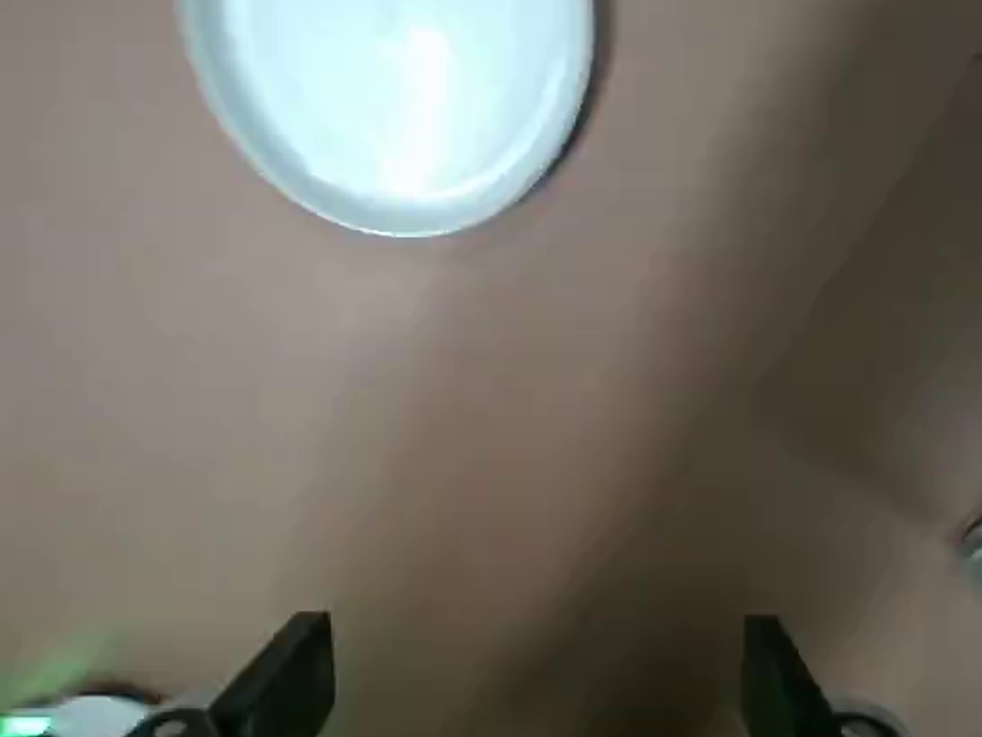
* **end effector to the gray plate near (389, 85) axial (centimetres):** 19
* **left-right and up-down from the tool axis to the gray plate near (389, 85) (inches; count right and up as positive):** [-3, 7]
